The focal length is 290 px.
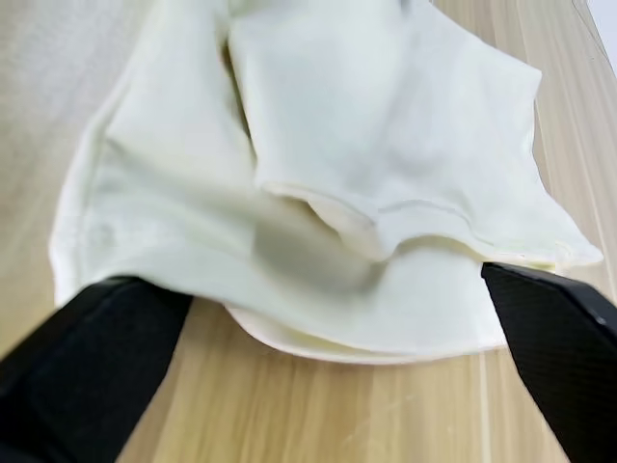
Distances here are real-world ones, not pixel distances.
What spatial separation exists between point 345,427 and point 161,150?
116 mm

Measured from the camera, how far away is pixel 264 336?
9.4 centimetres

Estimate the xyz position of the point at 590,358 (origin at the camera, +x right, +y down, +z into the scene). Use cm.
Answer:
(5.3, 2.1, 5.5)

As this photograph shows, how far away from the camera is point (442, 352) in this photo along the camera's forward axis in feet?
0.462

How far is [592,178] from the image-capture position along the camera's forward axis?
0.323 m

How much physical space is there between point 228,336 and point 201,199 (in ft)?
0.152

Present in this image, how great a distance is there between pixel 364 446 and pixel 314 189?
10.0 centimetres

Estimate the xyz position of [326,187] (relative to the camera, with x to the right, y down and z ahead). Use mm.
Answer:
(4, -19, 91)

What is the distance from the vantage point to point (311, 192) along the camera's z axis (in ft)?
0.287

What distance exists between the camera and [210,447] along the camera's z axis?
9.0cm

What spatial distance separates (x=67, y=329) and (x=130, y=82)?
86 mm

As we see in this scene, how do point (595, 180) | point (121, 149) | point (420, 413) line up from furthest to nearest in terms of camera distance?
point (595, 180), point (420, 413), point (121, 149)

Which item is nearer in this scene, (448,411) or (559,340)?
(559,340)

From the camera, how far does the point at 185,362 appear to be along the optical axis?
0.305 feet

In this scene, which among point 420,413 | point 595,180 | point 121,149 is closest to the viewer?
point 121,149

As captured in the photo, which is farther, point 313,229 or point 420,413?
point 420,413

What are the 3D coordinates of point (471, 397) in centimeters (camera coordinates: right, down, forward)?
(8.0, 7.7, 15.0)

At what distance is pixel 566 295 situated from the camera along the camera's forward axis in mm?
61

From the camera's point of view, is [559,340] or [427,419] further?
[427,419]

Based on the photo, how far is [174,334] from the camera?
7.4 centimetres

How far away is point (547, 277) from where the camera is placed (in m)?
0.071
